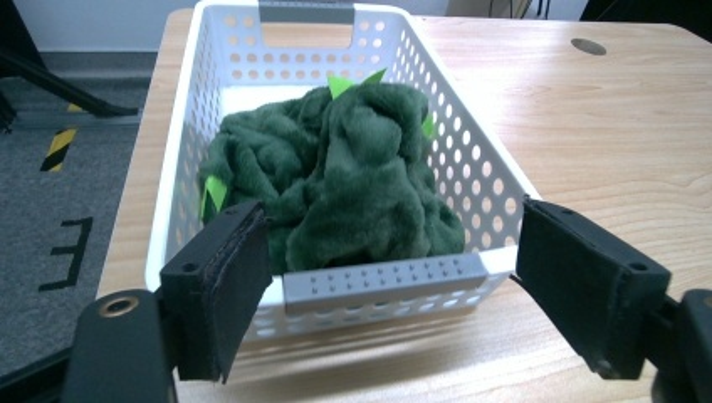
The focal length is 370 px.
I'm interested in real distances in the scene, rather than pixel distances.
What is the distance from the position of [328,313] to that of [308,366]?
3.4cm

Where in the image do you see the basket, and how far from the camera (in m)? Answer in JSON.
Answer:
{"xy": [471, 151], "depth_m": 0.223}

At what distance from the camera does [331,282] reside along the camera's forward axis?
0.136 metres

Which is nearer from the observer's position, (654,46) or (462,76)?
(462,76)

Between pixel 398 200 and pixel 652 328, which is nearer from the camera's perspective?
pixel 652 328

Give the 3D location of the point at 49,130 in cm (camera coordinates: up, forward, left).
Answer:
(21.5, 108.5, 92.1)

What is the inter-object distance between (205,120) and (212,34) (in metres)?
0.099

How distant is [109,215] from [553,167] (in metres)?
0.995

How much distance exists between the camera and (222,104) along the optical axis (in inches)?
12.10

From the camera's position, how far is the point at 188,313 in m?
0.065

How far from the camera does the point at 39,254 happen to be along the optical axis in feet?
2.712

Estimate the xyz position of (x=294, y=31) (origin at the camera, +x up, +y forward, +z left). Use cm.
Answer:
(20.3, 43.1, 7.3)

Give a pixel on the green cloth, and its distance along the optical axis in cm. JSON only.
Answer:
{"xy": [353, 177], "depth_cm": 15.3}

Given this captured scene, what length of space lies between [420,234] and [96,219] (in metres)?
1.004

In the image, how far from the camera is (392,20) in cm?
31.6

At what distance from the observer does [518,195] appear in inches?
7.32

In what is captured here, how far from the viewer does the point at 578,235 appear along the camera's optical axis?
78mm

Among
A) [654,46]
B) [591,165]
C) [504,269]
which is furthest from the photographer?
[654,46]

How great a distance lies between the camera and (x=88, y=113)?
1114mm
